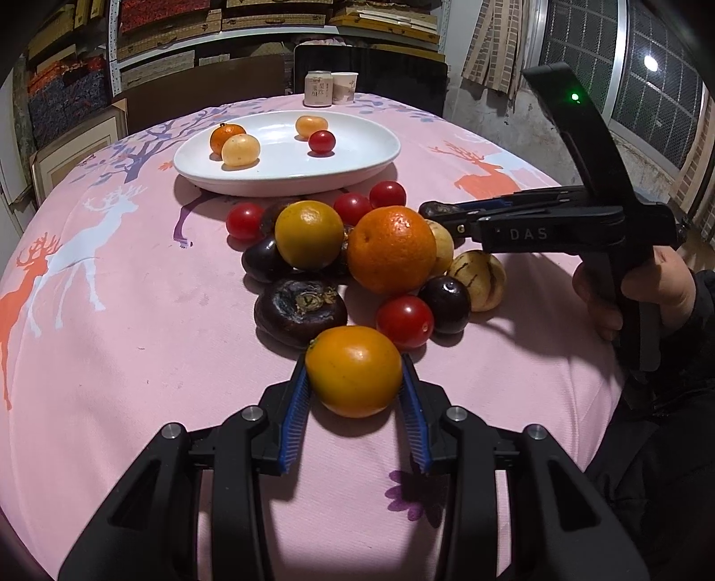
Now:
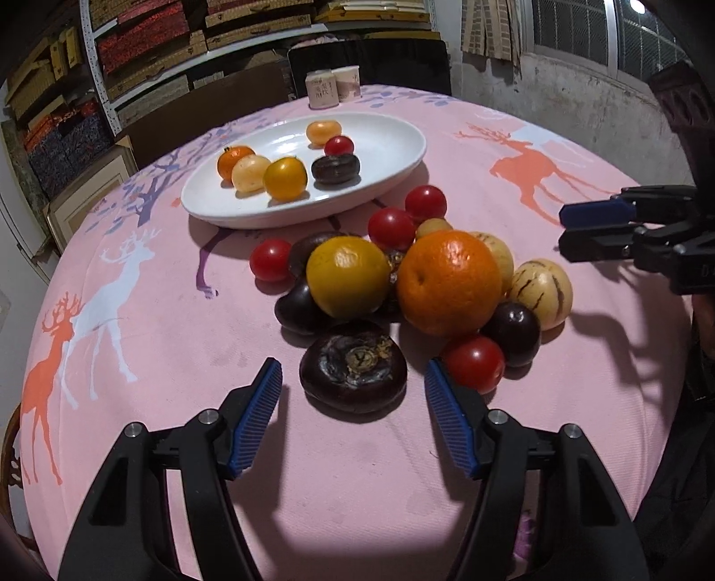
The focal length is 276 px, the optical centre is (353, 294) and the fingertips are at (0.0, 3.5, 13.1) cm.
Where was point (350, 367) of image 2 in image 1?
[298, 305]
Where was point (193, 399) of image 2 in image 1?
[152, 328]
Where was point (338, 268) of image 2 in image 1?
[301, 221]
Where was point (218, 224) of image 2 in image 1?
[203, 186]
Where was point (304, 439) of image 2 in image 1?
[245, 369]
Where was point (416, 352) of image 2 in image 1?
[358, 310]
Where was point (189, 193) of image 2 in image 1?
[181, 156]
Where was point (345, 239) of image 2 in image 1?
[311, 201]
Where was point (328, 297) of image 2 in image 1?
[289, 245]
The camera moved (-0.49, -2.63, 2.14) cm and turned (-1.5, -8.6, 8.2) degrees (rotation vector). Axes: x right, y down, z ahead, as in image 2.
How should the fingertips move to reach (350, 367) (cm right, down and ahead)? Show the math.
Same point in image 1: (298, 305)
Lens distortion: small
With the camera's turn undone = (298, 305) rotated by (1.5, 8.6, -8.2) degrees = (342, 302)
Shift in y = 302 − 367 = -65 px
Pixels from centre = 302 − 294 = 8 px
Depth = (focal length × move down − pixels from centre × move ahead) / shift = (276 × (-2.63) − 8 × 2.14) / (-65) = (-725.88 − 17.12) / (-65) = -743 / (-65) = 11.4 cm
Right of the camera = (x − centre x) × depth / focal length = (350 − 353) × 11.4 / 276 = -0.1 cm
Down from the camera = (y − centre y) × depth / focal length = (367 − 294) × 11.4 / 276 = 3.0 cm
From the fingertips = (right, down, depth) − fingertips = (-0.1, 3.0, 11.4) − (0.0, 3.5, 13.1) = (-0.1, -0.5, -1.7) cm
Between the fingers? yes
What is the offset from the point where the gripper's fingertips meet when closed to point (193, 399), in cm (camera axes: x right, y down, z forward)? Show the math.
Same point in image 1: (152, 328)
Lens distortion: too large to triangulate
Depth by eye ≈ 12.6 cm
Right of the camera ≈ -8.9 cm
Down from the camera ≈ 5.8 cm
From the fingertips = (right, down, depth) − fingertips = (-8.9, 5.8, 12.6) − (0.0, 3.5, 13.1) = (-8.9, 2.3, -0.5) cm
Between the fingers? no
